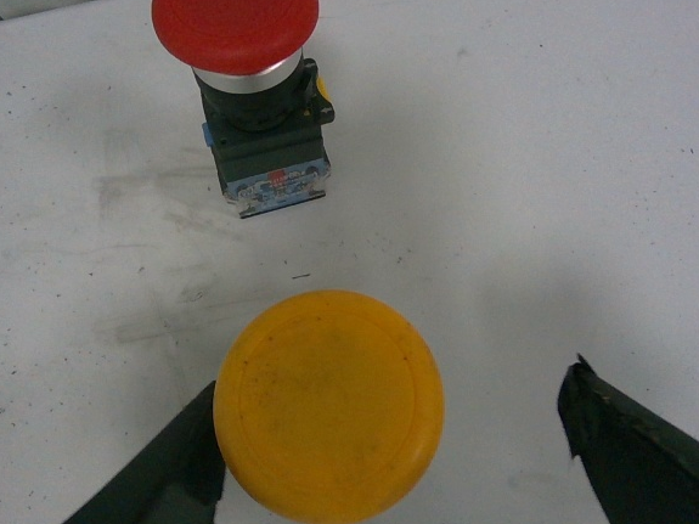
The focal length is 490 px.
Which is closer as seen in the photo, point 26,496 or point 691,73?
point 26,496

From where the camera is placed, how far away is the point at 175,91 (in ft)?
0.632

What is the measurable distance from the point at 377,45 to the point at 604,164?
4.03 inches

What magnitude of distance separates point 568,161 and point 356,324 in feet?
0.463

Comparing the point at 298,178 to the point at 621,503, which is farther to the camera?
the point at 298,178

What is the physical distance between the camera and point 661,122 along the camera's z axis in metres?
0.194

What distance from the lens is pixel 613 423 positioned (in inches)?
3.36

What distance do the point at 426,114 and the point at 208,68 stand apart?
4.12 inches

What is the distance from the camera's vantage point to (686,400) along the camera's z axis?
0.153 m

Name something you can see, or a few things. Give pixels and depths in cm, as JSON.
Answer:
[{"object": "red-capped switch", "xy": [251, 86], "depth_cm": 11.8}, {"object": "yellow button", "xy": [328, 405], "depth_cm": 7.6}]

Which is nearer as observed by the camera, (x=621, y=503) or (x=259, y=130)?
(x=621, y=503)

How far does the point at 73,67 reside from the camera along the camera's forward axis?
19.6 cm

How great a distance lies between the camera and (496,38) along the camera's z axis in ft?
0.682

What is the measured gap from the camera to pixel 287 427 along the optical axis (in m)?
0.075

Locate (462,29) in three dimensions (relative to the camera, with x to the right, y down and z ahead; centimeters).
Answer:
(4.8, -9.9, 20.9)

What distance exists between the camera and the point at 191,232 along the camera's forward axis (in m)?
0.170

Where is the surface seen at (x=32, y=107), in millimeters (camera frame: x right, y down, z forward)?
(-125, -61, 188)

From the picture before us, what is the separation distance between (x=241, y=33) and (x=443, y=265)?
97 millimetres
